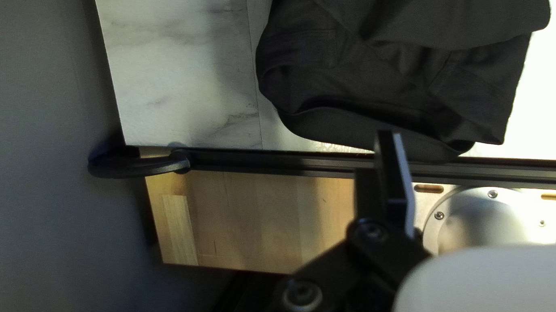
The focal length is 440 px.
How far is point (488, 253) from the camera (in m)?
0.076
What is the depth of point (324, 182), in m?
0.460
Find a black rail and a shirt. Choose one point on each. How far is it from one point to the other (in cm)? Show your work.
Black rail: at (272, 163), depth: about 44.3 cm
Shirt: at (410, 27), depth: about 33.6 cm
Gap in the image plane: about 16.2 cm
Depth gap = 44.3 - 33.6 = 10.7 cm
Total distance = sqrt(gap in the image plane^2 + depth gap^2) = sqrt(16.2^2 + 10.7^2) = 19.4 cm
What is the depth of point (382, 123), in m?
0.382
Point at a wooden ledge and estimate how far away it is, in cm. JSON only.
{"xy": [272, 221], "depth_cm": 49.3}
